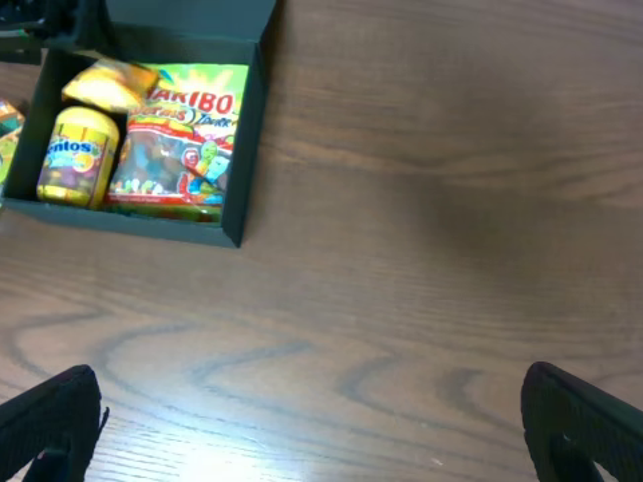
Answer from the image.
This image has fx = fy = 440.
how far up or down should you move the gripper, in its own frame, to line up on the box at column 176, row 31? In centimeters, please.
8 up
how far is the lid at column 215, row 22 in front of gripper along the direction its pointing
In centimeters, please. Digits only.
39
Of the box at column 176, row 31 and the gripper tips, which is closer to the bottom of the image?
the gripper tips
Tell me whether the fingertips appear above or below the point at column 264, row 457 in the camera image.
above
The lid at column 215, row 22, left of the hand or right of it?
left
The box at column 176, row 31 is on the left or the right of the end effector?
left
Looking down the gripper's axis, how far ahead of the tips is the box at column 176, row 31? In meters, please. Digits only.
0.37
